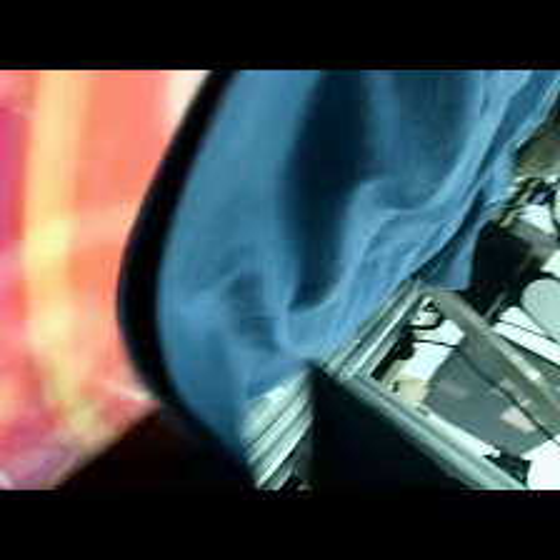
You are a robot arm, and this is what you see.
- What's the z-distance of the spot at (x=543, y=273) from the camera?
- around 27.6 inches
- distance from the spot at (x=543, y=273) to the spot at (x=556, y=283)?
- around 0.7 inches
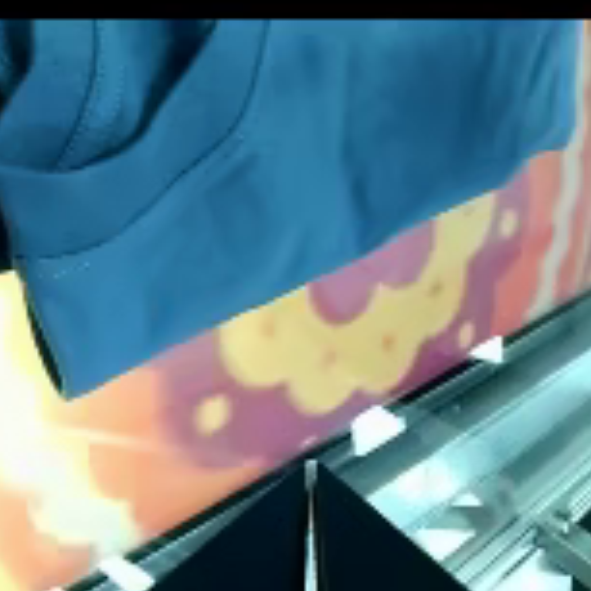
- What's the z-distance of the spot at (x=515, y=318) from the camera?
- around 21.8 inches
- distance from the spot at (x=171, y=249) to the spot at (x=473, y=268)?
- around 10.3 inches
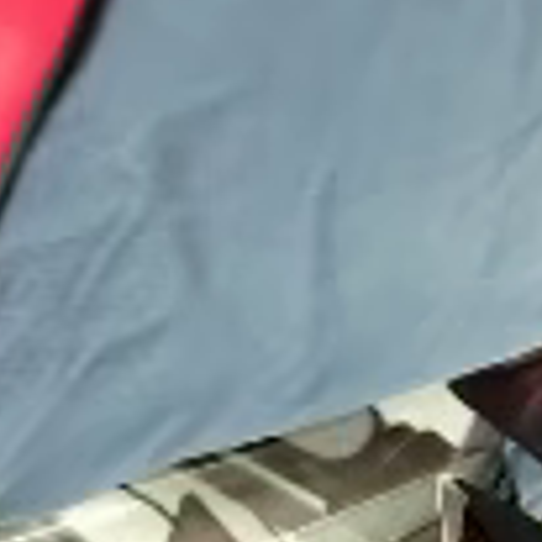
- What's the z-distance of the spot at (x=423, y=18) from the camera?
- around 11.0 inches
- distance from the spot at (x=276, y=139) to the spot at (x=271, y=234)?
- around 1.2 inches
